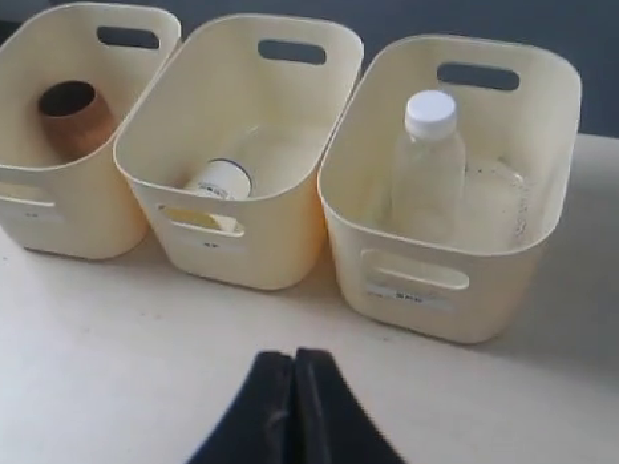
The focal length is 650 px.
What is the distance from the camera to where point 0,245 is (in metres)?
0.672

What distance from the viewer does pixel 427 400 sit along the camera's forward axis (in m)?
0.522

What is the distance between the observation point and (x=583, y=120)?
102.5 cm

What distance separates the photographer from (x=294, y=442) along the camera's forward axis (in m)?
0.095

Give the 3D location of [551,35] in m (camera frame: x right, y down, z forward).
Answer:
(0.344, -0.280, 0.940)

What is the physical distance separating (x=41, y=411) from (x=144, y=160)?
0.753 feet

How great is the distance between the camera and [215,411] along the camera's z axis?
1.746 ft

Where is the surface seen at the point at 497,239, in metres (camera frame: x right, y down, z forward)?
(0.174, 0.007, 0.611)

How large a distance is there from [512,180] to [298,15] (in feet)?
1.795

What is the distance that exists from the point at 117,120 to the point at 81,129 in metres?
0.095

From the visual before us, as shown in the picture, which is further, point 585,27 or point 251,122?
point 585,27

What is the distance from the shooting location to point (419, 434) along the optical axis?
19.90 inches

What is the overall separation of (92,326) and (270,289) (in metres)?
0.165

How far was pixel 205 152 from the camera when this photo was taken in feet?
2.295

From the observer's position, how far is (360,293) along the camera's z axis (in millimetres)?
539

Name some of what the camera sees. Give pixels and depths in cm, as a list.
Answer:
- white paper cup (219, 178): 62.1 cm

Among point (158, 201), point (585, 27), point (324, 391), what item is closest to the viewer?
point (324, 391)
